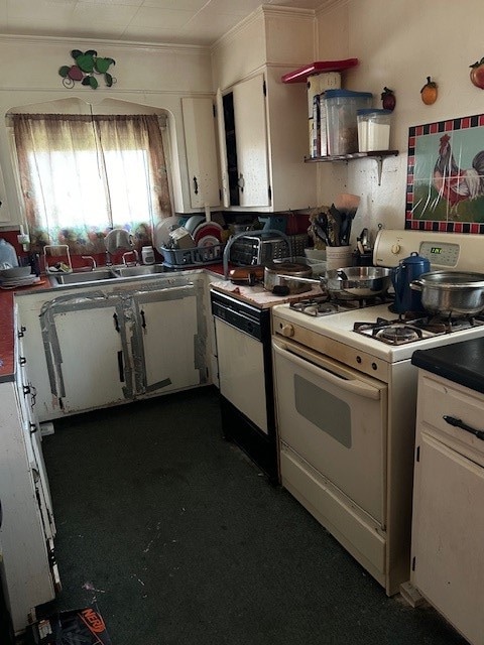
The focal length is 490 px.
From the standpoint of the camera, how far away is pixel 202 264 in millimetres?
3342

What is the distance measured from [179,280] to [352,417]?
1.85 meters

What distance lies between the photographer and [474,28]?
1.88m

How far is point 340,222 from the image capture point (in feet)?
8.04

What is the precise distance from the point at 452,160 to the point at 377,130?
0.40 meters

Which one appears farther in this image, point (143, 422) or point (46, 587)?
point (143, 422)

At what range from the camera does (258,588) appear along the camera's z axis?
5.82ft

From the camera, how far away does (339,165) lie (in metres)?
2.79

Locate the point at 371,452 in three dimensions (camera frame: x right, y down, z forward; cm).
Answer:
(43, 43, 162)

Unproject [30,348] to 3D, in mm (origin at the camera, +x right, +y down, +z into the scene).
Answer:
(-1260, 153, 2898)

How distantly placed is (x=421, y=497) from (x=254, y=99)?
2.41m

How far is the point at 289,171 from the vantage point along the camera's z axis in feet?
9.61

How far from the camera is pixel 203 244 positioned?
3385 millimetres

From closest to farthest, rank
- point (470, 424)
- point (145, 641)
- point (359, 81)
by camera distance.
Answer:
1. point (470, 424)
2. point (145, 641)
3. point (359, 81)

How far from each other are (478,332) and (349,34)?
5.95ft

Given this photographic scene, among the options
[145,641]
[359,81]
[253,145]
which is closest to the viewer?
[145,641]

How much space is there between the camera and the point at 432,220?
2195mm

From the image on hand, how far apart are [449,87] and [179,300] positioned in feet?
6.41

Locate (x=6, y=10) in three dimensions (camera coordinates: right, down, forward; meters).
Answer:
(-1.23, -1.64, 2.55)

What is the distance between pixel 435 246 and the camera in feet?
6.73

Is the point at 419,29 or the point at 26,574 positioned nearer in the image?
the point at 26,574

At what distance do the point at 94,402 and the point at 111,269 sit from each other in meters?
0.98

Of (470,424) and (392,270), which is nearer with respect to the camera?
(470,424)
